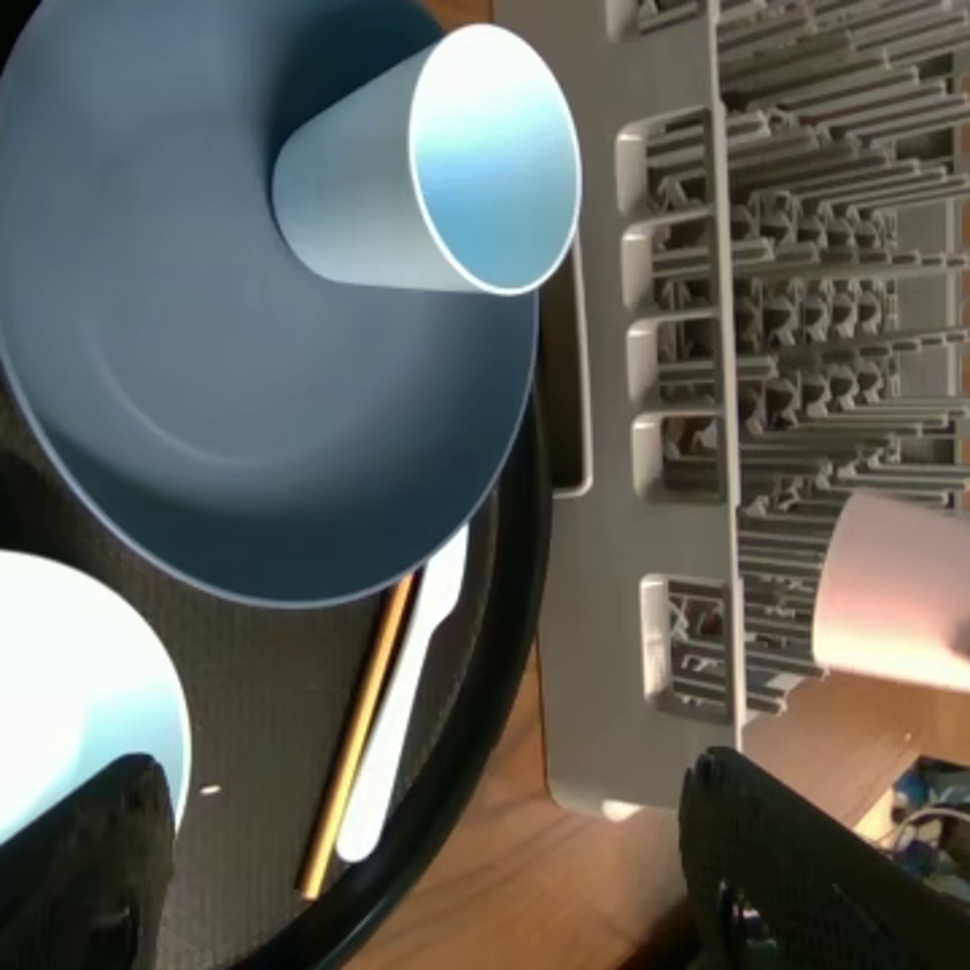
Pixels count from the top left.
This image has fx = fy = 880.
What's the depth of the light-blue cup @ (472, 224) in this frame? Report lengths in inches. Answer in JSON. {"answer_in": 11.7}
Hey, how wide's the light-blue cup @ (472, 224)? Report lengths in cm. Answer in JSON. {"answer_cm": 9.7}
